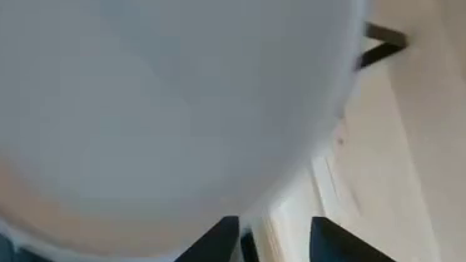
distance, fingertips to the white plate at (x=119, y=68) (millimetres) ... 107
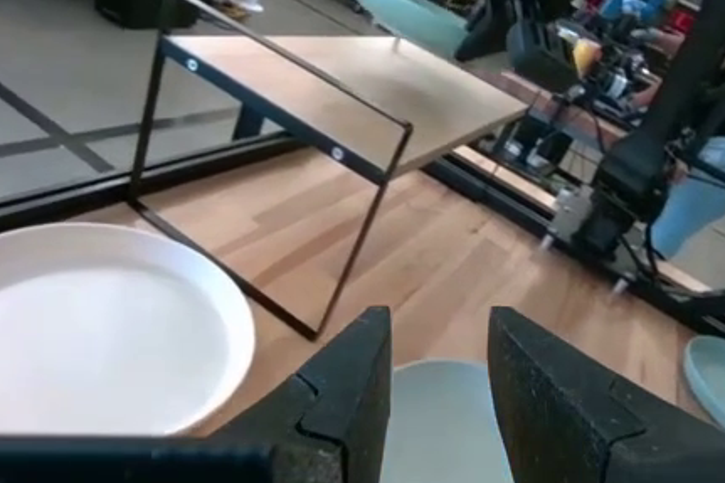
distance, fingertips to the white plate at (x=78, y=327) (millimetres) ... 316
